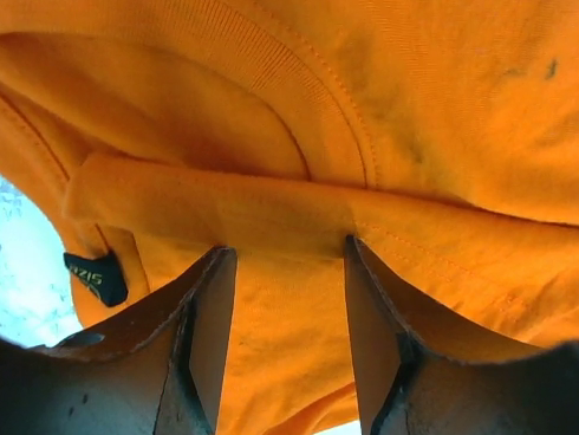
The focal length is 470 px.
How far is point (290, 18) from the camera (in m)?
0.108
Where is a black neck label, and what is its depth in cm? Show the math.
Pixel: (101, 274)
Endpoints: (86, 285), (115, 255)
Span in the image = √((115 − 86)² + (285 − 255)²) = 42 px
Physical span ≈ 1.3 cm
Depth = focal length × physical span ÷ span in the image = 470 × 1.3 ÷ 42 = 14.5 cm
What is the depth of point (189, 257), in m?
0.150
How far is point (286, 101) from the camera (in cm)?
12.1
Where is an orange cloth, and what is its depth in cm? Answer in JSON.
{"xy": [271, 82], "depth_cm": 11.7}
